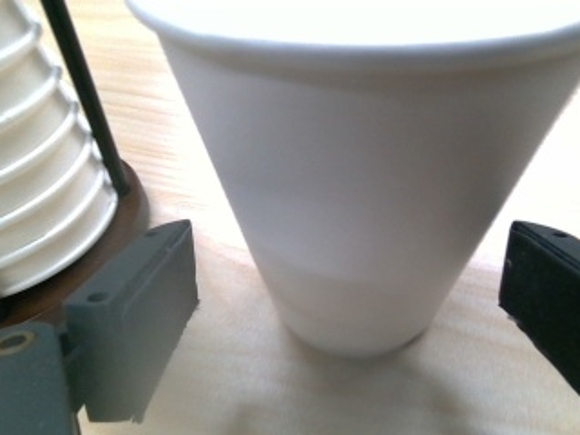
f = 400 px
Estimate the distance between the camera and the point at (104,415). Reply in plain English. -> Estimated at 70 mm.
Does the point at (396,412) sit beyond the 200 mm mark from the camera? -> Nope.
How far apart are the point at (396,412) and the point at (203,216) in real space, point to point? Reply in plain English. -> Straight line: 111 mm.
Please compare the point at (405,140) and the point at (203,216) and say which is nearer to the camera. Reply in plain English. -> The nearer one is the point at (405,140).
